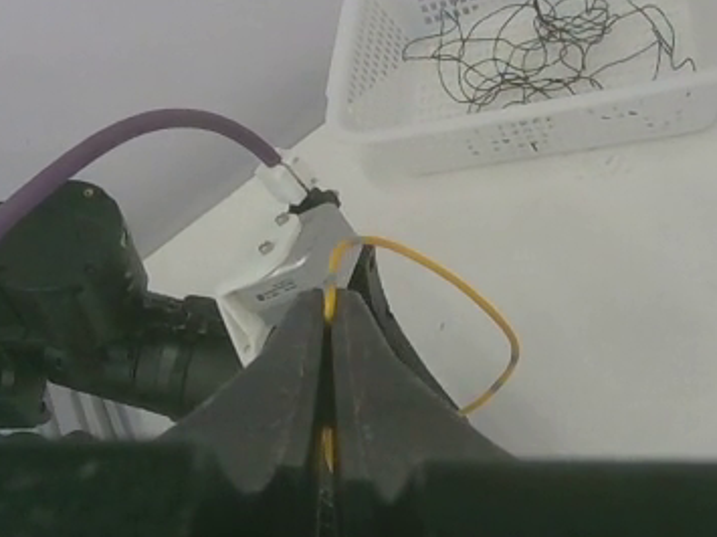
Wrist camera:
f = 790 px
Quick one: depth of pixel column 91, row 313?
32.5 centimetres
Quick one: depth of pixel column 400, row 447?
7.8 centimetres
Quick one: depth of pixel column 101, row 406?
77.4 centimetres
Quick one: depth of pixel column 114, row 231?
32.6 centimetres
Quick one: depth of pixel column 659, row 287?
61.6 centimetres
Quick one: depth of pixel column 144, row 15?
75.1 centimetres
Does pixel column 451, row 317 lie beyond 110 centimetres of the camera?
no
